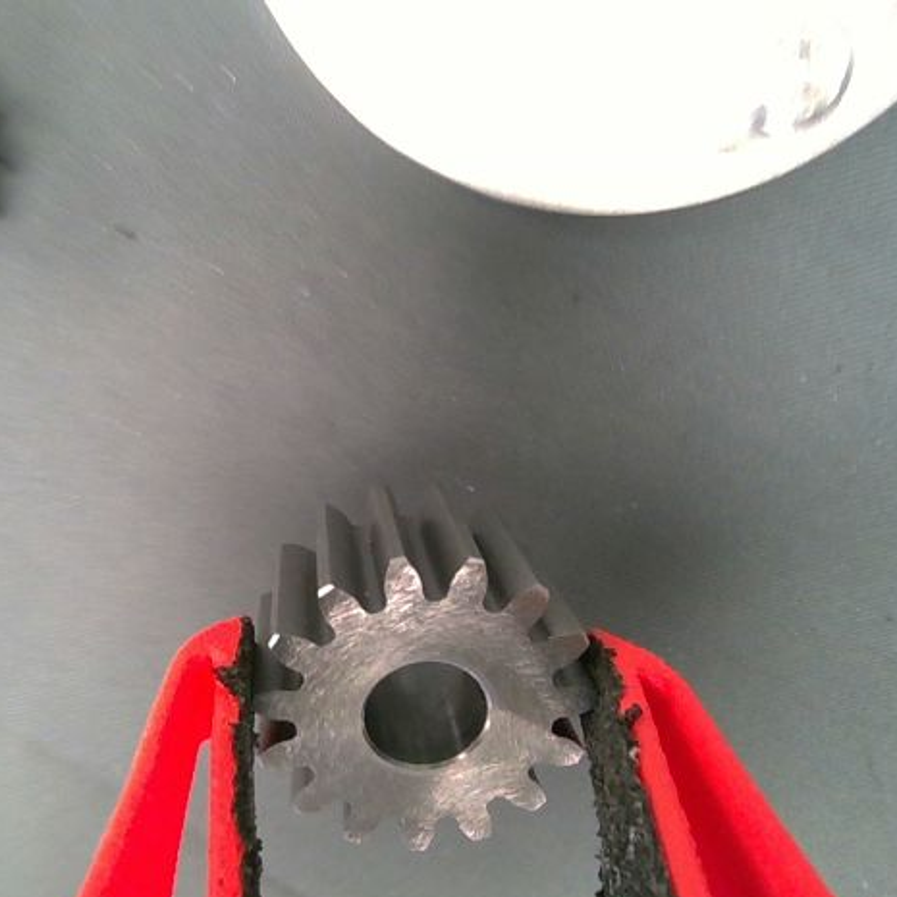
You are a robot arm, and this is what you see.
Hey, how wide's the toothed steel gear @ (x=440, y=656)? about 3.9 cm
